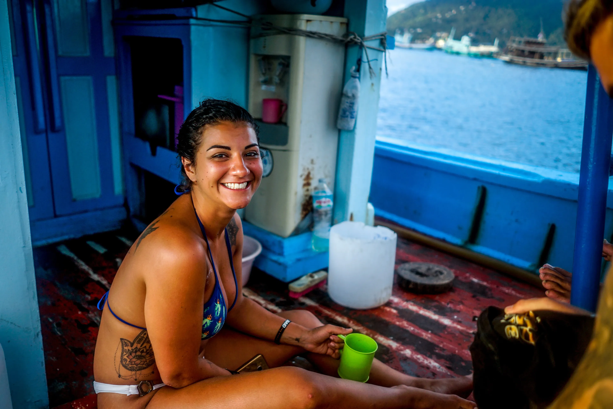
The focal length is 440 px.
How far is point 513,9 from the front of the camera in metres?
31.4

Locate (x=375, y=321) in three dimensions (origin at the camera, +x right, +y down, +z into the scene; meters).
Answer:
(0.46, 0.78, 2.95)

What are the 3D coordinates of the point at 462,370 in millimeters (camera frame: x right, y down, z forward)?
(878, 936, 2494)

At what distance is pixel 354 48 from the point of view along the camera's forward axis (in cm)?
322

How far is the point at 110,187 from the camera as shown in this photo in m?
4.11

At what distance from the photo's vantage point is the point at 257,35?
319cm

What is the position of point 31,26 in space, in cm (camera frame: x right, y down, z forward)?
(-205, -133, 330)

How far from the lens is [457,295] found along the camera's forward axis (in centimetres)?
333

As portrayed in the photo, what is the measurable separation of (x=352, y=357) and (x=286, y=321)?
0.39 metres

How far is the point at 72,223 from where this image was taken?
12.8ft

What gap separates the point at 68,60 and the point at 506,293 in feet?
12.9

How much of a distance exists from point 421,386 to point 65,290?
244 cm

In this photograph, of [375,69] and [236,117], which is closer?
[236,117]

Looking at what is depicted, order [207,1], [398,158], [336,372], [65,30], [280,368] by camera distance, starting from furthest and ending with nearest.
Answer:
[398,158], [65,30], [207,1], [336,372], [280,368]

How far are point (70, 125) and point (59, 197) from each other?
63cm

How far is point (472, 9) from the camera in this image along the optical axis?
40.0 meters

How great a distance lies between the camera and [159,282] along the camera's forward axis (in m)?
1.48

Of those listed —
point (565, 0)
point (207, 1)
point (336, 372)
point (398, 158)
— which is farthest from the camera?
point (398, 158)

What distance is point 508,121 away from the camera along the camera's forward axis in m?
30.3

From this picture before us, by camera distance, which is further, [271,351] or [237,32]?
[237,32]

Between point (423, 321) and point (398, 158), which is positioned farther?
point (398, 158)

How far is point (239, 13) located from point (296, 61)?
1.93 feet

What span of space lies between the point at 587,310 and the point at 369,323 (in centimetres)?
191
